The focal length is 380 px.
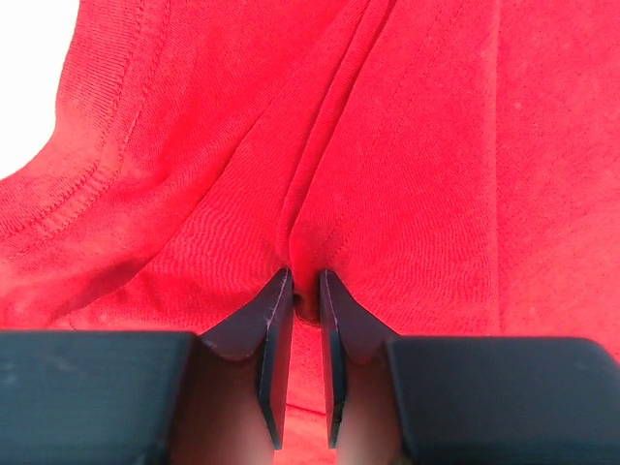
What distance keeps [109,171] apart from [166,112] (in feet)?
0.10

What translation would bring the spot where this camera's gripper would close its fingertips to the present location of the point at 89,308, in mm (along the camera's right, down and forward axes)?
(-86, 12, 1)

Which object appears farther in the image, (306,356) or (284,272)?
(306,356)

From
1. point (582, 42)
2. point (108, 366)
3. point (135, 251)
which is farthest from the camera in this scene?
point (135, 251)

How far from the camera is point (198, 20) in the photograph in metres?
0.11

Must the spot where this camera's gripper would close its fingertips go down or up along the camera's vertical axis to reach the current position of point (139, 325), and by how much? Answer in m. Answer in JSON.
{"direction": "down", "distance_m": 0.019}

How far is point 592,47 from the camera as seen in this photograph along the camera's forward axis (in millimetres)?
115

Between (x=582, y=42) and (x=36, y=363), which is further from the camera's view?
(x=582, y=42)

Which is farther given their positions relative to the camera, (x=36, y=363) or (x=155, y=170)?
(x=155, y=170)

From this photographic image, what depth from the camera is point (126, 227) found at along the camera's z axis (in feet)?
0.44

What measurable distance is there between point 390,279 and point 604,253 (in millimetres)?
81

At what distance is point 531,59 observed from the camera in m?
0.12

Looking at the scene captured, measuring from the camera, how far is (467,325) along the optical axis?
15.2 cm

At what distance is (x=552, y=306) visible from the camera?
0.15 m

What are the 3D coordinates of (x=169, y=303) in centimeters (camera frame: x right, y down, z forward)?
(-5.6, 2.8, 15.0)

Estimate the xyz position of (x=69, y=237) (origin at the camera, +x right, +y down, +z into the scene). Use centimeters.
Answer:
(-8.8, 0.2, 13.6)

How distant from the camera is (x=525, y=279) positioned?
14.7 centimetres

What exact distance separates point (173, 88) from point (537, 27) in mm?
112

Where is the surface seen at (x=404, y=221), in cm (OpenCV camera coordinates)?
(3.3, -0.4, 13.6)

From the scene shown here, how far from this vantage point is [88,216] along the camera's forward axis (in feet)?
0.44

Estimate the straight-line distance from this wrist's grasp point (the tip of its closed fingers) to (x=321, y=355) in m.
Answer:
0.04

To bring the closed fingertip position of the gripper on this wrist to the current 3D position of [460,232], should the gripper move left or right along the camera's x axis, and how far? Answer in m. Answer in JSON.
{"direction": "right", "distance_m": 0.056}

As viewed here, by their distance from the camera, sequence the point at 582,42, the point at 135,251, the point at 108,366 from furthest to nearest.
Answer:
the point at 135,251, the point at 582,42, the point at 108,366

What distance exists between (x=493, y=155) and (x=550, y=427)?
0.11 m

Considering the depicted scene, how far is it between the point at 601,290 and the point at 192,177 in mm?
161

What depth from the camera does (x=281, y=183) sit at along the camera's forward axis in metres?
0.13
